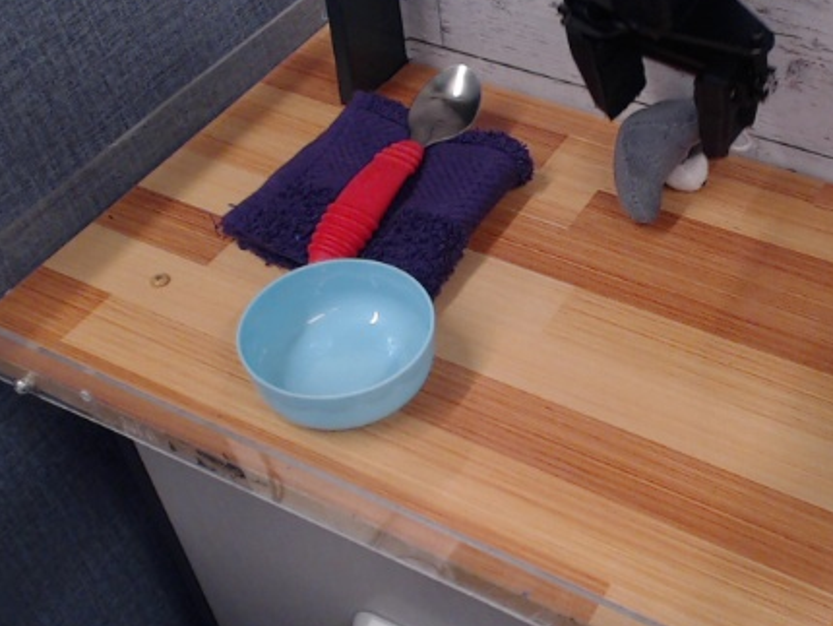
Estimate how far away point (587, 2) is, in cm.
47.6
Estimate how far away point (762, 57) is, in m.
0.432
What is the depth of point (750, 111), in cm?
48.6
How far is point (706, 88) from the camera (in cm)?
45.0
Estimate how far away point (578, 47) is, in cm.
48.5
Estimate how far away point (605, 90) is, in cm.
50.2
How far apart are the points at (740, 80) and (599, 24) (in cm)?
6.7
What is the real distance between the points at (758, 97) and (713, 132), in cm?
2.8
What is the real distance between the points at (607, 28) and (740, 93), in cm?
6.4
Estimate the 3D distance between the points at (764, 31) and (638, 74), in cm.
9.4
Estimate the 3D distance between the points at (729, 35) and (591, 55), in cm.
6.9
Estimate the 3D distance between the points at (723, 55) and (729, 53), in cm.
0.2
